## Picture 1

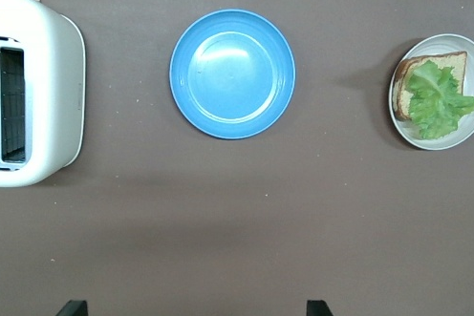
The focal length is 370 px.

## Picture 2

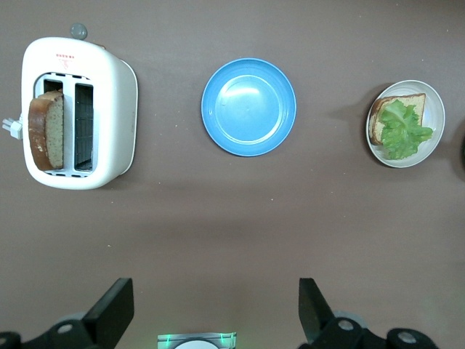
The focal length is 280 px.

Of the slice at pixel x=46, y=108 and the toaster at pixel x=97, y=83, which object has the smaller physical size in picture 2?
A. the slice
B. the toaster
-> A
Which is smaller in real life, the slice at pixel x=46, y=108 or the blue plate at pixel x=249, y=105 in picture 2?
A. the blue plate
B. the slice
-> B
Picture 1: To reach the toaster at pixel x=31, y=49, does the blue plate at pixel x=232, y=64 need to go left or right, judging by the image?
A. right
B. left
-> B
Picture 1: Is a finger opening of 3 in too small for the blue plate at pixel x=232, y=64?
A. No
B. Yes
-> B
